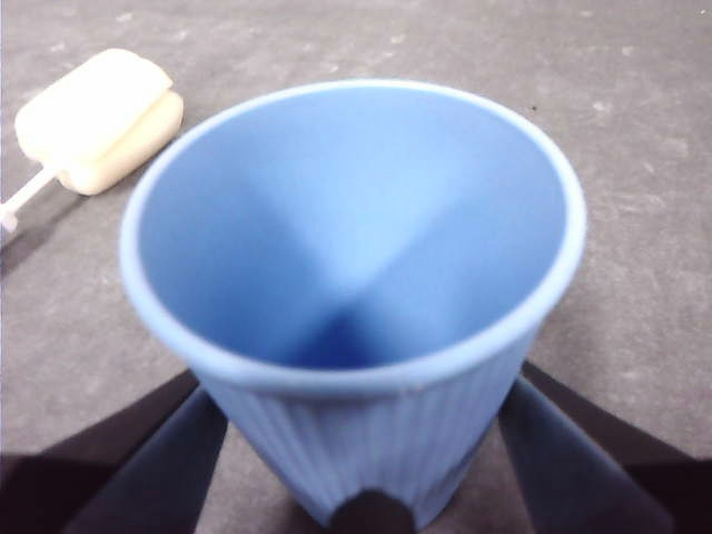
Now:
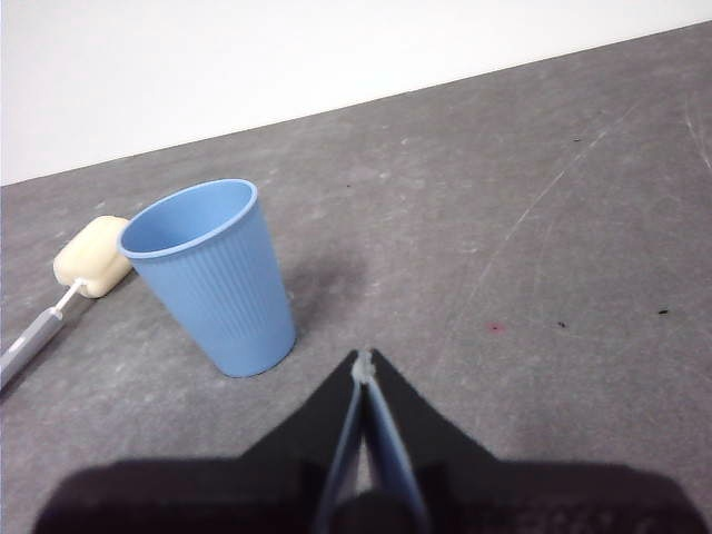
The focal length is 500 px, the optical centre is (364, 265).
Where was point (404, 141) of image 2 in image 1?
[627, 51]
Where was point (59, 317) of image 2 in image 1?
[10, 227]
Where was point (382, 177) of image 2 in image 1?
[598, 110]
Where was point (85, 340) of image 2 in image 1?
[48, 285]
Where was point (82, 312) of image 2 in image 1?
[57, 216]
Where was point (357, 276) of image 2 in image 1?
[582, 332]
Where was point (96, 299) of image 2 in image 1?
[84, 198]
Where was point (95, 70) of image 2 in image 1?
out of view
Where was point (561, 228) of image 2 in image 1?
out of view
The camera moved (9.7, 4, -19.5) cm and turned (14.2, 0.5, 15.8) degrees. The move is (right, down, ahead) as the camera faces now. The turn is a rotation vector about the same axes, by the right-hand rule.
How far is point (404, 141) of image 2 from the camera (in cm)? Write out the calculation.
In image 1: (627, 51)
Lens distortion: small
With the camera's turn undone = (627, 51) rotated by (-14.2, -0.5, -15.8) degrees = (554, 130)
Shift in x = 554 − 404 = 150 px
Pixels from centre = 554 − 364 = 190 px
Depth = (focal length × move right − pixels from centre × move ahead) ÷ shift = (500 × 9.7 − 190 × (-19.5)) ÷ 150 = (4850 − (-3705)) ÷ 150 = 8555 ÷ 150 = 57.0 cm
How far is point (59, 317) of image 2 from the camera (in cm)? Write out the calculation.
In image 1: (10, 227)
Lens distortion: small
With the camera's turn undone = (10, 227) rotated by (-14.2, -0.5, -15.8) degrees = (11, 454)
Shift in y = 454 − 317 = 137 px
Pixels from centre = 454 − 265 = 189 px
Depth = (focal length × move down − pixels from centre × move ahead) ÷ shift = (500 × 4 − 189 × (-19.5)) ÷ 137 = (2000 − (-3685.5)) ÷ 137 = 5685.5 ÷ 137 = 41.5 cm
